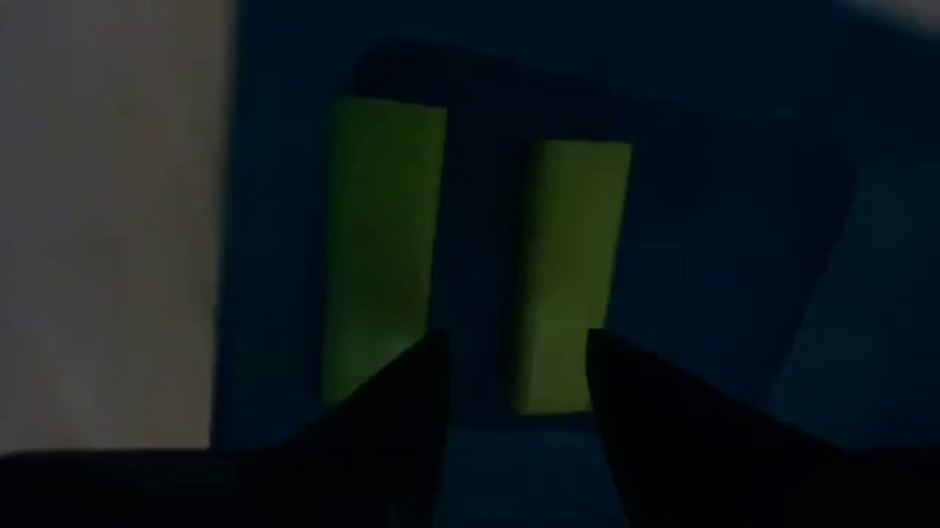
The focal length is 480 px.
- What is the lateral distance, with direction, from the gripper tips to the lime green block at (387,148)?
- It comes to 28 mm left.
